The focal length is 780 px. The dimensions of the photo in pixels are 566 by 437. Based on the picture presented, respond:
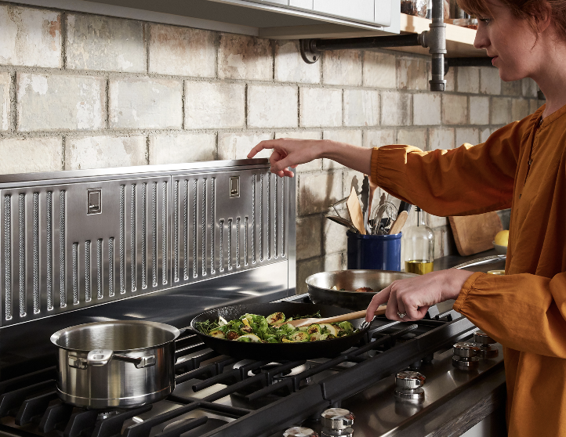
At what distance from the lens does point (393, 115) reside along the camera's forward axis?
261 cm

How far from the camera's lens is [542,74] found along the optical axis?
52.4 inches

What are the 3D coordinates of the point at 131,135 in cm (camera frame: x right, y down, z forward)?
(-32, -17, 167)

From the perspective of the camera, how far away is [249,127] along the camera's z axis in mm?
2006

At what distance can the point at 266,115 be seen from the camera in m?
2.06

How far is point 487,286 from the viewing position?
1.18m

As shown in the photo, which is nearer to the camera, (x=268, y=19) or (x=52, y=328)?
(x=52, y=328)

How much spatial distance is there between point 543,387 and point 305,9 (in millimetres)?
825

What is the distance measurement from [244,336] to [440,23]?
101cm

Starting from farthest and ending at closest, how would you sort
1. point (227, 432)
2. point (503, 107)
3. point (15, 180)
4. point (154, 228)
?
point (503, 107)
point (154, 228)
point (15, 180)
point (227, 432)

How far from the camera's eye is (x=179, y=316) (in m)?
1.74

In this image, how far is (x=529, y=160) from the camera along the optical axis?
4.60 ft

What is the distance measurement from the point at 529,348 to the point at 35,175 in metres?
0.88

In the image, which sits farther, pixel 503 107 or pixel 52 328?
pixel 503 107

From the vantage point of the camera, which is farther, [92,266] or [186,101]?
[186,101]

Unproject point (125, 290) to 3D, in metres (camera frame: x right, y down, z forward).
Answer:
(-0.32, 0.15, 1.60)

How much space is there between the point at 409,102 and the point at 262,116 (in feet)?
2.73

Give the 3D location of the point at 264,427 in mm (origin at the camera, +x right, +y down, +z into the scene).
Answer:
(-26, 295, 1096)

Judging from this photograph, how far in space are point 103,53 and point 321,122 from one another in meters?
0.83

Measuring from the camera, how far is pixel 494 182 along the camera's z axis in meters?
1.78

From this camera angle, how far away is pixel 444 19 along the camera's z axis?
2223 mm

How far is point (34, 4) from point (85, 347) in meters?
0.63

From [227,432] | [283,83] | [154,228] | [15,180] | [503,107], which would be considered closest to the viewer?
[227,432]
